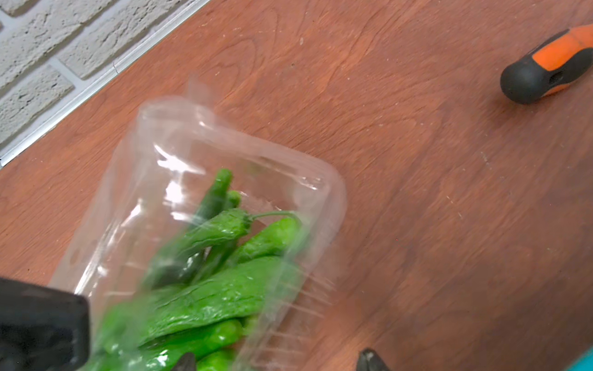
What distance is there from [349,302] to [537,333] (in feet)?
0.319

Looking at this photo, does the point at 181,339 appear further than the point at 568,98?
No

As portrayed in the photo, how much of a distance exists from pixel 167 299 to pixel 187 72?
0.213m

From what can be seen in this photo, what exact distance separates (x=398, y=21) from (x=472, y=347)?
232 mm

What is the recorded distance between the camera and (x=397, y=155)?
0.725ft

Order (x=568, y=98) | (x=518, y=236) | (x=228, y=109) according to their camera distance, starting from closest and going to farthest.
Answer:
(x=518, y=236), (x=568, y=98), (x=228, y=109)

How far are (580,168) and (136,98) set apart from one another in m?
0.355

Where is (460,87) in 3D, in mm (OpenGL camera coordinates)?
(118, 66, -231)

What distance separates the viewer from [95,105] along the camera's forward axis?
0.314 meters

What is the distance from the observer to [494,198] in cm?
19.6

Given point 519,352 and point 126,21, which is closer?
point 519,352

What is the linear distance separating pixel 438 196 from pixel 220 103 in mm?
192

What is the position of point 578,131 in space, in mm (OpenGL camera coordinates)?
(175, 31, -201)

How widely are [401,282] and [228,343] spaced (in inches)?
4.17

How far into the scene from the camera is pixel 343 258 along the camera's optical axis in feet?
0.660

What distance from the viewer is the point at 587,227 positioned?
0.590ft

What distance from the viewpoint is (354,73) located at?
257mm

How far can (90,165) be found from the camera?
284 mm

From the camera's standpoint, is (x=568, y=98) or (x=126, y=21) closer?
(x=568, y=98)

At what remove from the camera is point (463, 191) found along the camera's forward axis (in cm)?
20.2

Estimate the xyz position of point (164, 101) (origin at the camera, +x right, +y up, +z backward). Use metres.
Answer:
(-0.126, 0.074, -0.293)

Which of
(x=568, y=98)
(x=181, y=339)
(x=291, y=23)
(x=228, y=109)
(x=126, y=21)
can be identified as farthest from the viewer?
(x=126, y=21)

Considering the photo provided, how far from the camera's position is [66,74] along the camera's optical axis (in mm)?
375
